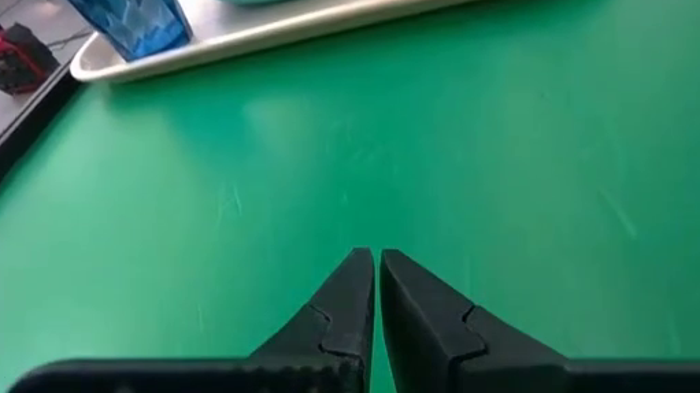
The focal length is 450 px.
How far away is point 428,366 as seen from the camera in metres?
0.070

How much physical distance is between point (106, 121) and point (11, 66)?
11.387 feet

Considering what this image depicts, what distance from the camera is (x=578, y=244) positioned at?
167 millimetres

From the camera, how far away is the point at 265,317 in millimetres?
188

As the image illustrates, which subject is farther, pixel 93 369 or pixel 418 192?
pixel 418 192

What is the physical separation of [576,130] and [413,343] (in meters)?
0.163

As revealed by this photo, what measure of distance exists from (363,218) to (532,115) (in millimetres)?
95

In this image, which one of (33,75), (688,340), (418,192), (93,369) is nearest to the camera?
(93,369)

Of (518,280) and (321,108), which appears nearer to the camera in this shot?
(518,280)

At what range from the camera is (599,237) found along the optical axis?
16.6 cm

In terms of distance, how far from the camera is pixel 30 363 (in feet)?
0.697

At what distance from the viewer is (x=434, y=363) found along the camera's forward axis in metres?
0.067

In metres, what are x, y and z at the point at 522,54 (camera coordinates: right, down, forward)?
(0.095, -0.079, 0.247)

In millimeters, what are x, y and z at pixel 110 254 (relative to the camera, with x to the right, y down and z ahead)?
(-136, 33, 246)

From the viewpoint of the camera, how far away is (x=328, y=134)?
25.4 centimetres

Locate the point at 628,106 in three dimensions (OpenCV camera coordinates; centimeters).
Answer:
(12.5, -4.1, 20.1)

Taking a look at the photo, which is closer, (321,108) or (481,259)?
(481,259)

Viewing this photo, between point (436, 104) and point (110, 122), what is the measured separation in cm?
26.2

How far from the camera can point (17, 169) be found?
1.132ft

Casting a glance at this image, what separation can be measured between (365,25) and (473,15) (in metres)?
0.072

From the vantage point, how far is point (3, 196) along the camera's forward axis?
32.5 cm

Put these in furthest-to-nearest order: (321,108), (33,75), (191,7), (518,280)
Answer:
1. (33,75)
2. (191,7)
3. (321,108)
4. (518,280)

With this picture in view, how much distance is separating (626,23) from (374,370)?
8.68 inches
